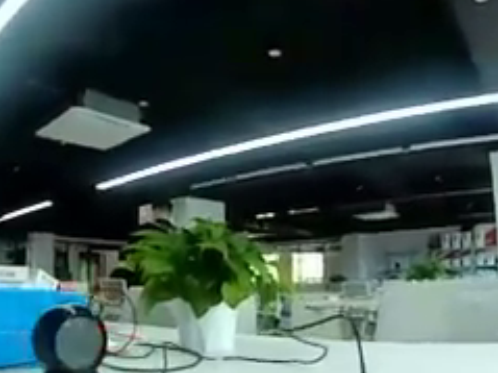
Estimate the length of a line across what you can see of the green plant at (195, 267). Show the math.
Actual span ≈ 27.1 cm
Opposite edges: (139, 278), (262, 255)
Span in the image = √((262 - 139)² + (278 - 255)²) = 125 px
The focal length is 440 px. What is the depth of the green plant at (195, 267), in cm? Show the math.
Depth = focal length × actual span / span in the image = 440 × 27.1 / 125 = 95.4 cm
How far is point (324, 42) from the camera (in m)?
3.101
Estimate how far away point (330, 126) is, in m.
4.234
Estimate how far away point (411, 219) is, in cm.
522.0
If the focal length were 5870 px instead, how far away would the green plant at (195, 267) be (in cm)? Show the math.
Depth = focal length × actual span / span in the image = 5870 × 27.1 / 125 = 1272.6 cm
